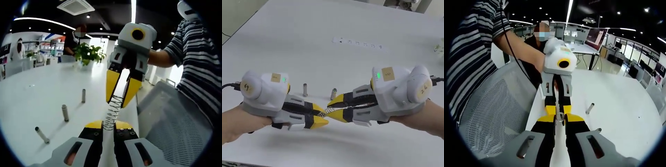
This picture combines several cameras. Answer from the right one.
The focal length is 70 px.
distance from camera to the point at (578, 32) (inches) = 155.1
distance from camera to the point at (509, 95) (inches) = 8.0
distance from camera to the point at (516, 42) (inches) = 8.1
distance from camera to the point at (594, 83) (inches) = 17.1
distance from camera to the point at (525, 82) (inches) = 11.2
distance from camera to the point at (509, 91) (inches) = 8.2
